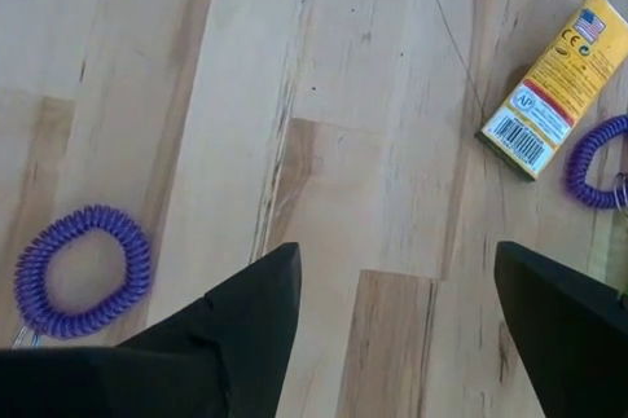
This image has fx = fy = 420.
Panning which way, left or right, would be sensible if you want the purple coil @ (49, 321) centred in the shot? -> left
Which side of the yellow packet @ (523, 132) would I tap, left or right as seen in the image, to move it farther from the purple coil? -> left
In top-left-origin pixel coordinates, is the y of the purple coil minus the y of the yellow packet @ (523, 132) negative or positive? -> positive
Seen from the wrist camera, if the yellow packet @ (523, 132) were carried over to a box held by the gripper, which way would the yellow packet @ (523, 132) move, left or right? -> left
